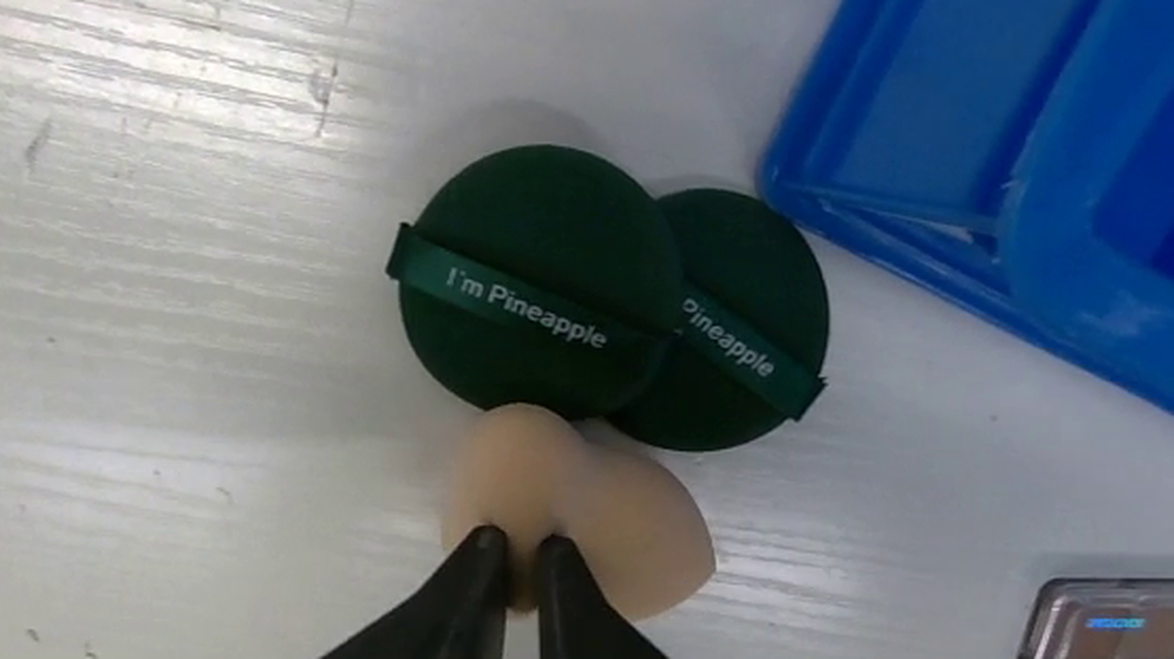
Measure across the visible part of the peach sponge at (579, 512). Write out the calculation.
Real size ≈ 5.2 cm
Endpoints: (444, 501), (706, 524)
Apparent size = sqrt((706 - 444)^2 + (524 - 501)^2) = 263 px
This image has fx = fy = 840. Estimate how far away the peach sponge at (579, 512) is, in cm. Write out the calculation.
Depth = focal length * real size / apparent size = 840 * 5.2 / 263 = 16.6 cm
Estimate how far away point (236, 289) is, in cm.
15.3
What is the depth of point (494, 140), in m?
0.149
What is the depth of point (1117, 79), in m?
0.076
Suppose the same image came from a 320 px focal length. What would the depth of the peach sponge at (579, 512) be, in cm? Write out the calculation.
Depth = focal length * real size / apparent size = 320 * 5.2 / 263 = 6.3 cm
